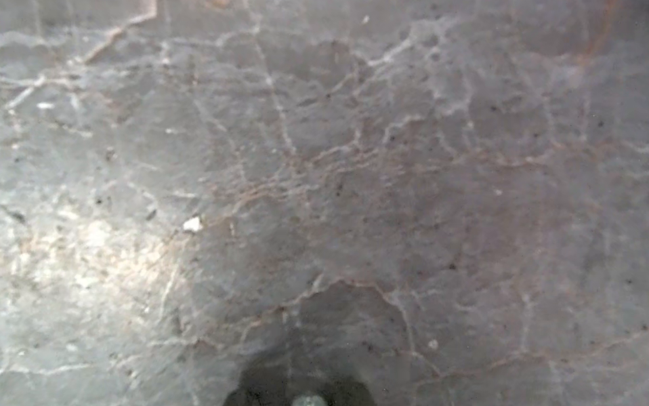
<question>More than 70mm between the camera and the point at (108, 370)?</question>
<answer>yes</answer>
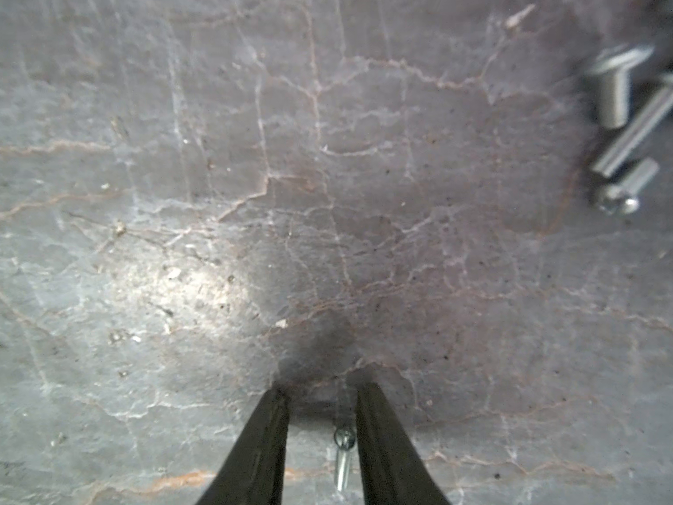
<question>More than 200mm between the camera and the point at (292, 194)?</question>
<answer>no</answer>
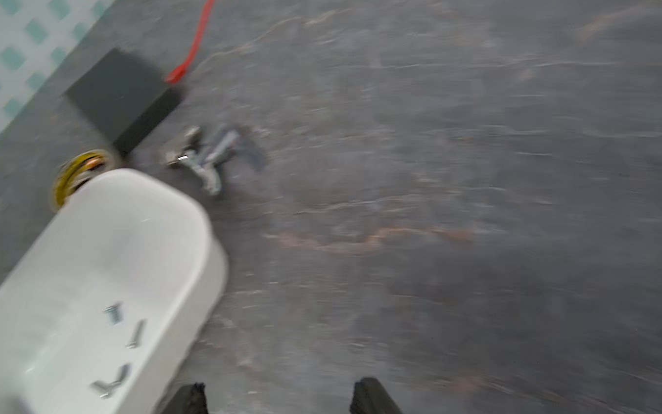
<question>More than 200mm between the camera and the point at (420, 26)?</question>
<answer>yes</answer>
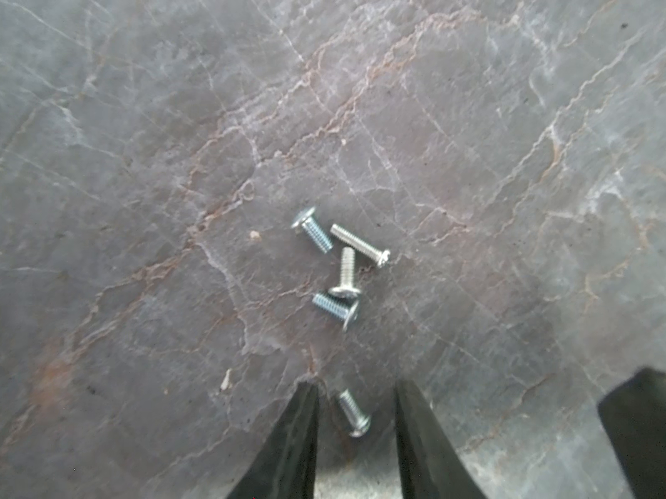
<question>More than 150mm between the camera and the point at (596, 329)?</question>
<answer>no</answer>
